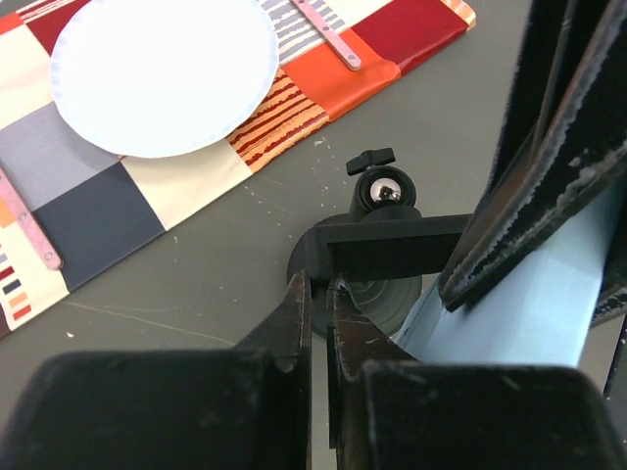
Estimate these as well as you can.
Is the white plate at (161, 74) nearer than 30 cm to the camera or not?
no
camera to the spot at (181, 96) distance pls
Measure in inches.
14.2 in
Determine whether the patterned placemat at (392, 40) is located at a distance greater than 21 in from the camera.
no
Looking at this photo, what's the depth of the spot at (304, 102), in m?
0.379 m
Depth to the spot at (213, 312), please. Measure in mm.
318 mm
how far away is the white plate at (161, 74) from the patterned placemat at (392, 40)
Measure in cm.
23.8 cm
